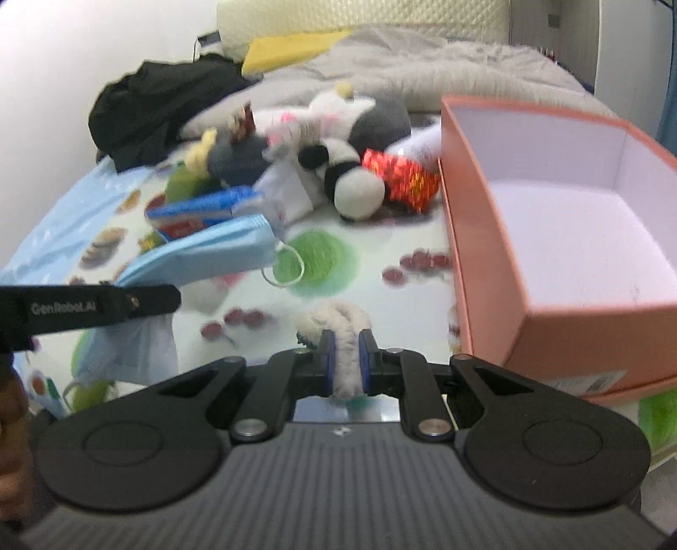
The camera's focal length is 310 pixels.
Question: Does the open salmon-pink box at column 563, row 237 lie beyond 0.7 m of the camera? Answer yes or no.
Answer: no

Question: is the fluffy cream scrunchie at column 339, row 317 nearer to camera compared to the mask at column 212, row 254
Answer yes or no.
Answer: yes

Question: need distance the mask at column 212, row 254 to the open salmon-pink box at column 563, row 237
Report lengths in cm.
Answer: about 36.1 cm

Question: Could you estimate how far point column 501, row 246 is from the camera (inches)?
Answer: about 5.5 in

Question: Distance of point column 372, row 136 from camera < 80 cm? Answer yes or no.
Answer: yes

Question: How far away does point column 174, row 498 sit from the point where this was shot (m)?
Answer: about 0.034 m

